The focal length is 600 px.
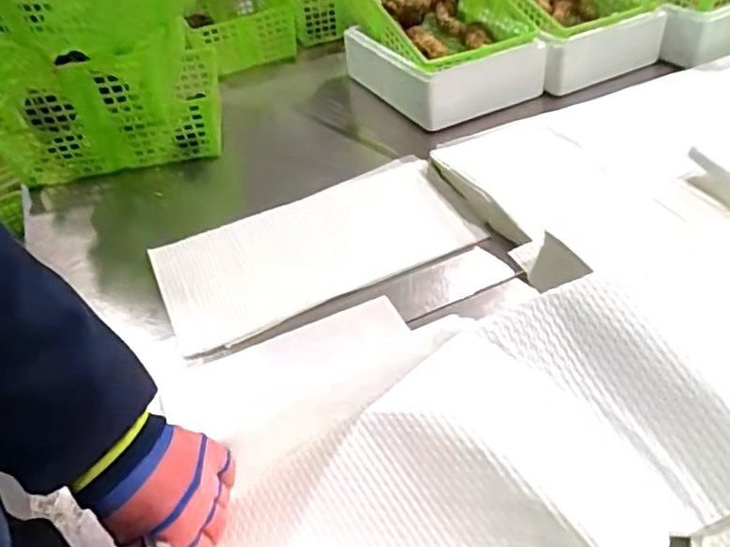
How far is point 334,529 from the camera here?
0.451 m

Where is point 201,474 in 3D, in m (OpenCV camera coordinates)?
(-0.112, 0.137, 0.414)

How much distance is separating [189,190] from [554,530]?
0.760 m

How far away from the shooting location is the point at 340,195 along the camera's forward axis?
0.839 meters

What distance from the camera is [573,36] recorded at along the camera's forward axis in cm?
90.5

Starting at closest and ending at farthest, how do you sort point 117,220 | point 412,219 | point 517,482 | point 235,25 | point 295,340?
point 517,482 → point 295,340 → point 412,219 → point 117,220 → point 235,25

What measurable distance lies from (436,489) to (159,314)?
1.320 feet

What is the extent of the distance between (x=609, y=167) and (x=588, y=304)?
56.2 centimetres

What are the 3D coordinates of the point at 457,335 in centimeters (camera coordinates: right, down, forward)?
(7.5, 5.1, 49.1)

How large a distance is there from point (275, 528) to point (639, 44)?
0.880 metres

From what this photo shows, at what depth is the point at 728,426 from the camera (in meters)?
0.403

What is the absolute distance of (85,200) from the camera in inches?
36.22

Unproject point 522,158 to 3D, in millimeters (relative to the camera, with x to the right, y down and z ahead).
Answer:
(240, -175, 921)

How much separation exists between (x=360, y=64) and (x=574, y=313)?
0.713 m

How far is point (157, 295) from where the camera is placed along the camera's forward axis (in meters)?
0.736

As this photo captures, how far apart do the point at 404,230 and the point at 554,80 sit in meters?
0.370

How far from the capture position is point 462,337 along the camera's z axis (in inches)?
19.21

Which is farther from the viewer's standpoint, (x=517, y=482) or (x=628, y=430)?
(x=628, y=430)

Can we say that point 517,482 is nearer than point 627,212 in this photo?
Yes

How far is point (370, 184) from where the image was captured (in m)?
0.849

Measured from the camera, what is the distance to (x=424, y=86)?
89.2 centimetres

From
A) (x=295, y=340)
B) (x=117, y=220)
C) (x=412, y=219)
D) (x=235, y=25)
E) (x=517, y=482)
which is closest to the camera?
(x=517, y=482)
